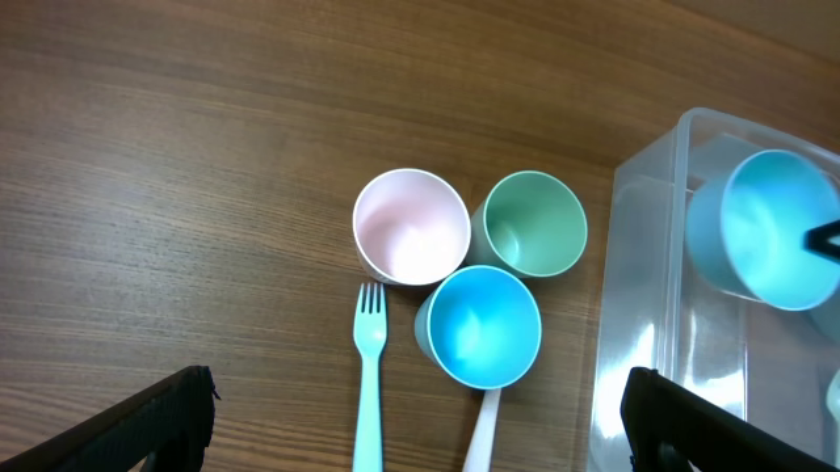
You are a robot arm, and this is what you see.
How far forward of the tool tip is the pale mint plastic fork, along the tool axis?
Answer:
19.6 centimetres.
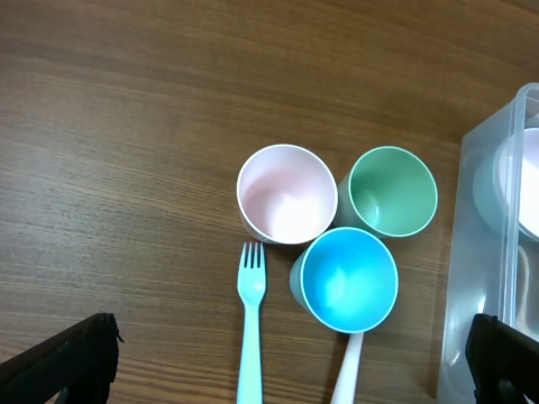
How far forward of the tool tip is the pale mint plastic fork, along the tool axis?
Answer:
20.2 centimetres.
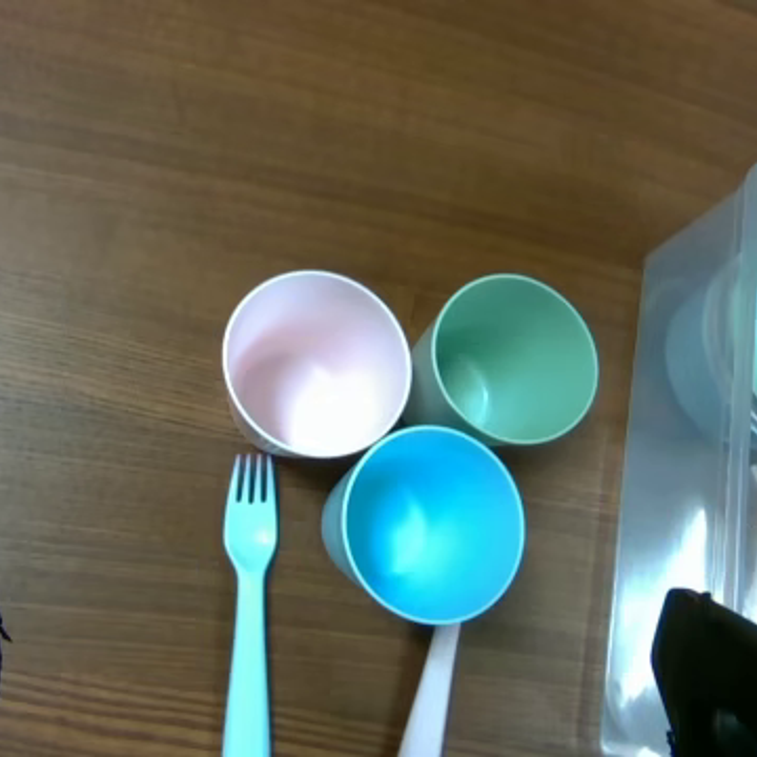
How far forward of the tool tip is the pale mint plastic fork, along the tool axis?
Answer:
19.4 centimetres.
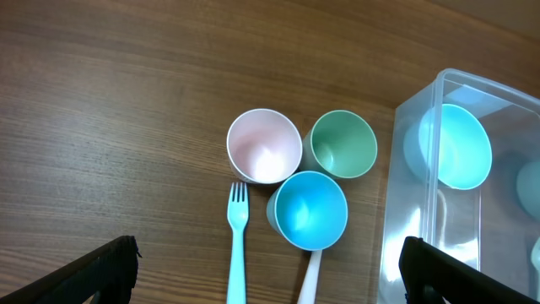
How far forward of the tool tip is the pale mint plastic fork, along the tool axis?
Answer:
19.5 centimetres.
